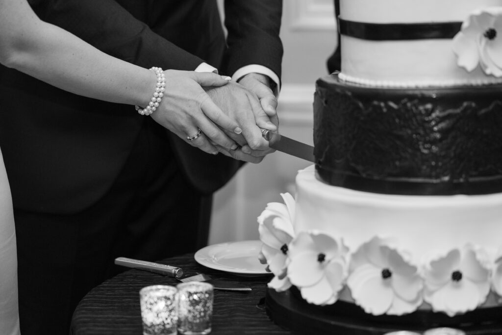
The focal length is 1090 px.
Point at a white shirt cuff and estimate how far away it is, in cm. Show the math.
Location: (258, 70)
Edge pixels: (238, 69), (279, 81)
Apparent size = √((279 − 238)² + (81 − 69)²) = 43 px
Real size ≈ 7.8 cm
Depth = focal length × real size / apparent size = 1090 × 7.8 / 43 = 197.7 cm
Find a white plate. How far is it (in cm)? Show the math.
Location: (233, 257)
Edge pixels: (195, 254), (265, 266)
Apparent size = √((265 − 195)² + (266 − 254)²) = 71 px
Real size ≈ 11.6 cm
Depth = focal length × real size / apparent size = 1090 × 11.6 / 71 = 178.1 cm
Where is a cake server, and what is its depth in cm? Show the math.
Location: (179, 274)
Edge pixels: (115, 259), (250, 289)
Apparent size = √((250 − 115)² + (289 − 259)²) = 138 px
Real size ≈ 21.6 cm
Depth = focal length × real size / apparent size = 1090 × 21.6 / 138 = 170.6 cm
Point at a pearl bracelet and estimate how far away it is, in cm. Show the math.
Location: (156, 93)
Edge pixels: (146, 115), (163, 71)
Apparent size = √((163 − 146)² + (115 − 71)²) = 47 px
Real size ≈ 7.7 cm
Depth = focal length × real size / apparent size = 1090 × 7.7 / 47 = 178.6 cm
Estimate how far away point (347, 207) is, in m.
1.452
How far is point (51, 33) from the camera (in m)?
1.672
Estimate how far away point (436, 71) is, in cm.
143.4
